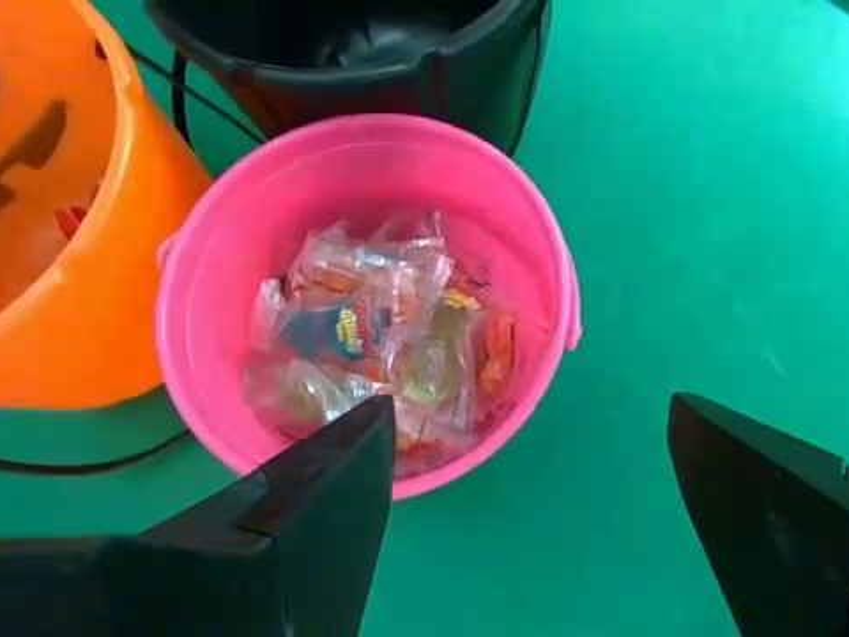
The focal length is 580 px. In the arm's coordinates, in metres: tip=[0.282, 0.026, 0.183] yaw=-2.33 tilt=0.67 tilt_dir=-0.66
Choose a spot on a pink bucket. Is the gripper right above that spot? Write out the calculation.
Pink bucket: at (358, 167)
Spot straight below the gripper: (538, 471)
Offset right in the image: about -0.072 m
Offset up in the image: about 0.116 m
Image right, in the arm's axes = (cos(yaw), sin(yaw)) = (cos(-2.33), sin(-2.33)) = (-0.688, -0.725)
Image up, in the arm's axes = (-sin(yaw), cos(yaw)) = (0.725, -0.688)
Move = offset right * image right + offset up * image up = -0.072 * (-0.688, -0.725) + 0.116 * (0.725, -0.688) = (0.134, -0.028) m
Target = tip + move = (0.282, 0.026) + (0.134, -0.028) = (0.416, -0.002) m
Length of the move = sqrt(0.134^2 + (-0.028)^2) = 0.137 m
Lined up (within 0.02 m)? 0.137 >= 0.02, so no
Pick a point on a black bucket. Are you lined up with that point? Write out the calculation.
Black bucket: at (397, 41)
Spot straight below the gripper: (538, 471)
Offset right in the image: about -0.083 m
Offset up in the image: about 0.262 m
Image right, in the arm's axes = (cos(yaw), sin(yaw)) = (cos(-2.33), sin(-2.33)) = (-0.688, -0.725)
Image up, in the arm's axes = (-sin(yaw), cos(yaw)) = (0.725, -0.688)
Move = offset right * image right + offset up * image up = -0.083 * (-0.688, -0.725) + 0.262 * (0.725, -0.688) = (0.247, -0.120) m
Target = tip + move = (0.282, 0.026) + (0.247, -0.120) = (0.529, -0.094) m
Length of the move = sqrt(0.247^2 + (-0.120)^2) = 0.275 m
Lined up (within 0.02 m)? 0.275 >= 0.02, so no
